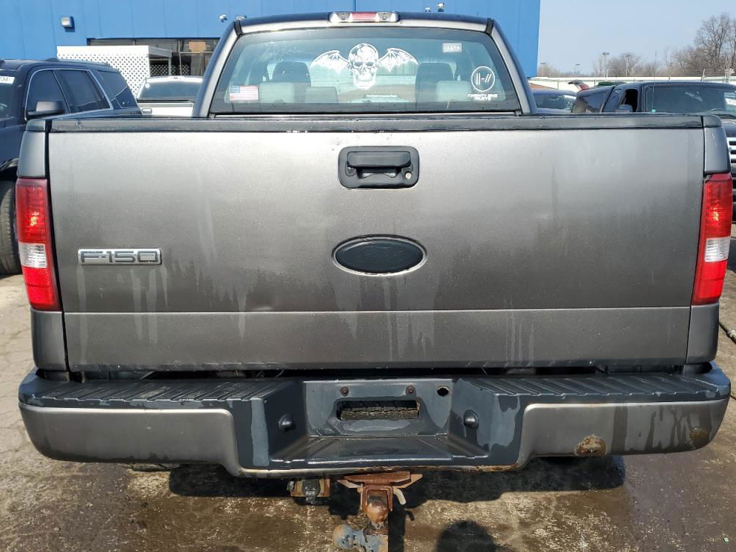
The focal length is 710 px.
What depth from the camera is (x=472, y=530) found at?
299 centimetres

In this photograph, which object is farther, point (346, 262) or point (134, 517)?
point (134, 517)

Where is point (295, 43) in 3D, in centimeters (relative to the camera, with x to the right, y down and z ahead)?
(-37, -119, 363)

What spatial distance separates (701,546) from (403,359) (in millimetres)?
1584

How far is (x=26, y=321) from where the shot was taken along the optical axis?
5.66 meters

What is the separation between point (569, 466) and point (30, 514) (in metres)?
2.51

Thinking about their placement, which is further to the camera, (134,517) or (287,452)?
(134,517)

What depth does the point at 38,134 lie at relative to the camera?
215cm

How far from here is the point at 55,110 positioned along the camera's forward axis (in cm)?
641

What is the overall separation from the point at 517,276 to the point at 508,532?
1307 millimetres

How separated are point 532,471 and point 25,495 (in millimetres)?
2395

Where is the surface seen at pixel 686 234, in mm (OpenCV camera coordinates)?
(999, -130, 2224)

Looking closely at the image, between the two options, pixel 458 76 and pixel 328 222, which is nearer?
pixel 328 222

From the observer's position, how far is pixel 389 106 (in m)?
3.40

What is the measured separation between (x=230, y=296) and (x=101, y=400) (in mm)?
511

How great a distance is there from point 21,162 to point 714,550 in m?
2.93

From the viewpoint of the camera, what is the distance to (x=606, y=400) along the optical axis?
2221mm

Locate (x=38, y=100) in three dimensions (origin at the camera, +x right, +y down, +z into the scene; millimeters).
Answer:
(-3408, -1813, 7311)

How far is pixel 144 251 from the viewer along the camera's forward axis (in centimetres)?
218

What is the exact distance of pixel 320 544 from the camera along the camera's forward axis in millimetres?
2895

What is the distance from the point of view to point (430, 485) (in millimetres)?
3347
